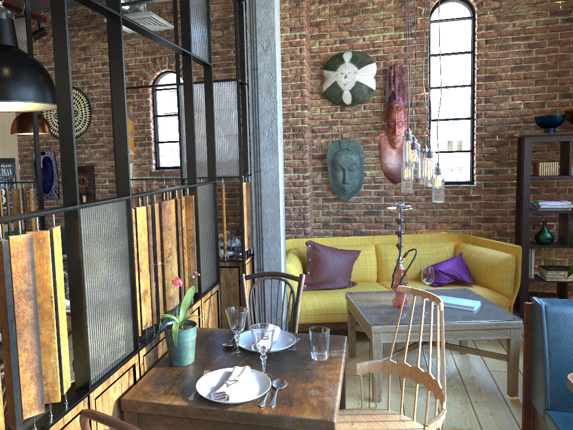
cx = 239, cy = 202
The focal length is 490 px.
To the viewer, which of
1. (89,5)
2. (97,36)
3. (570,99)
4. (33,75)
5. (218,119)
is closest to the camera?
(89,5)

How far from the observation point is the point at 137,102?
5467mm

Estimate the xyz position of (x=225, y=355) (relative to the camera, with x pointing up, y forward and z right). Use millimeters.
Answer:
(-647, 2087, -57)

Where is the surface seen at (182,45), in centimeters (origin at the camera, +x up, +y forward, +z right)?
(79, 250, -29)

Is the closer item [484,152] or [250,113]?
[250,113]

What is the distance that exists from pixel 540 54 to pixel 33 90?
4.28 m

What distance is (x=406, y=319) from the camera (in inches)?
122

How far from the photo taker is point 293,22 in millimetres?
4598

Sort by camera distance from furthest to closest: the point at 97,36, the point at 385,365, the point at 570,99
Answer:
the point at 97,36
the point at 570,99
the point at 385,365

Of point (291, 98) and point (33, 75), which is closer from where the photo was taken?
point (33, 75)

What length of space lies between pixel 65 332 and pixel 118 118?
785 millimetres

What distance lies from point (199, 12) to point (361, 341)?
9.45 feet

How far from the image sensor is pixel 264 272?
108 inches

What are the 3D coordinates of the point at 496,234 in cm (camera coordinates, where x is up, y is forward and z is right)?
(-30, 466, 243)

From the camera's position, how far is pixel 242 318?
2049 mm

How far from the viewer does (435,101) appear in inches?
189

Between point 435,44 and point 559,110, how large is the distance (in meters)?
1.25

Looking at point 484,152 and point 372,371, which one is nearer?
point 372,371

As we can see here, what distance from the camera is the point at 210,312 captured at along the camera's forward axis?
277 centimetres

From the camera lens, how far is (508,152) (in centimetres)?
456

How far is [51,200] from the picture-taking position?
5877 millimetres

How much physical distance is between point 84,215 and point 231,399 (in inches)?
31.5

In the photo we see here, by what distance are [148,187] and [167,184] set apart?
0.75ft
